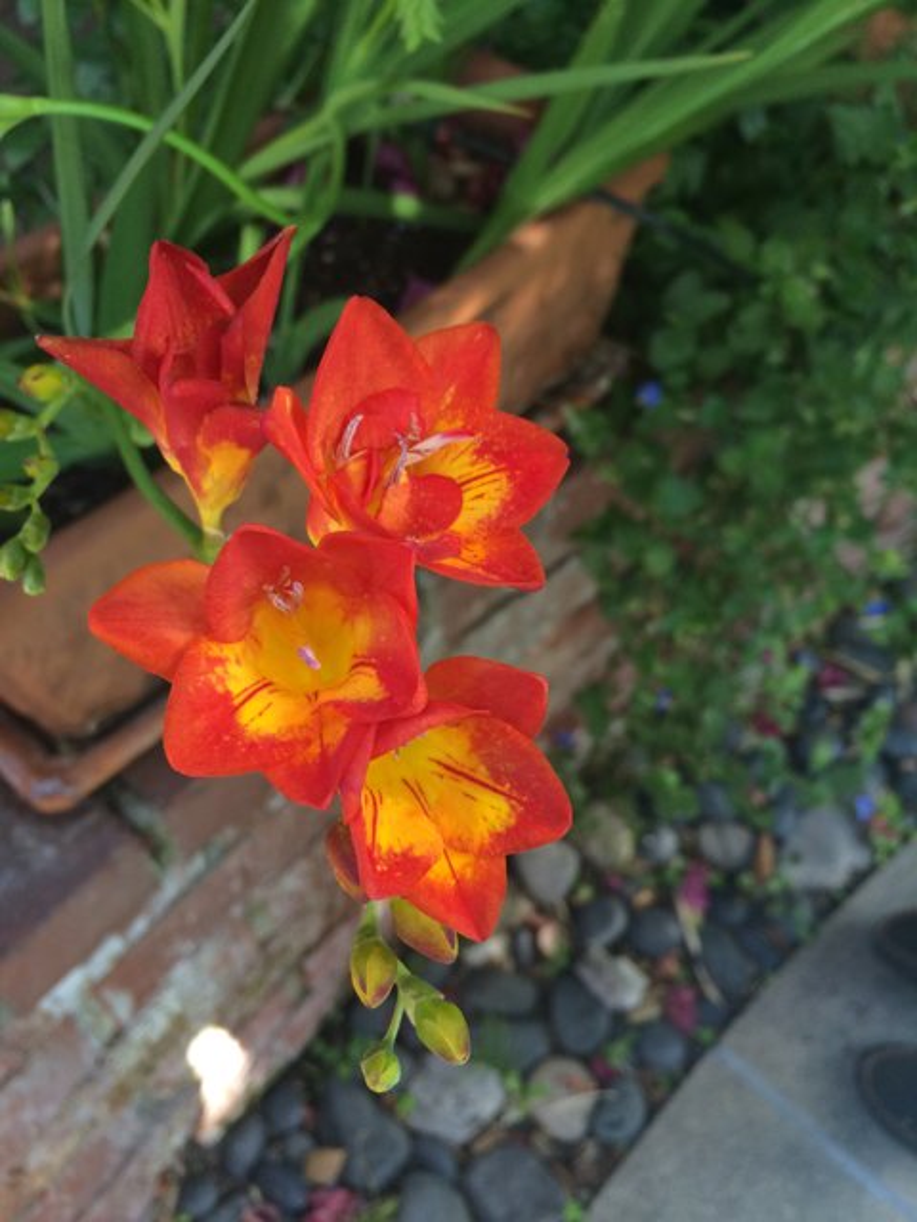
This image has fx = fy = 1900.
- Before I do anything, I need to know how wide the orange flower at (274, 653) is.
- Roughly 60 millimetres.
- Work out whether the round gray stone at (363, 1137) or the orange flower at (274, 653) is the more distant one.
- The round gray stone is farther.
